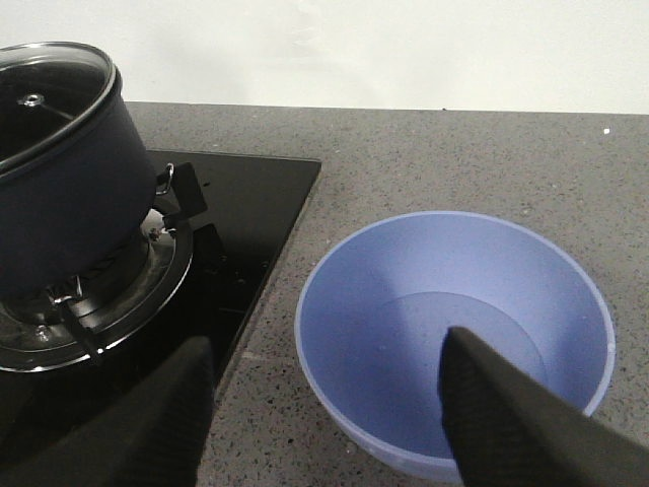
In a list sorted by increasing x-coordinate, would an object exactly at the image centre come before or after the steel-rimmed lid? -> after
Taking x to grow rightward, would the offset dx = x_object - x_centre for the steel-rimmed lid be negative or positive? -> negative
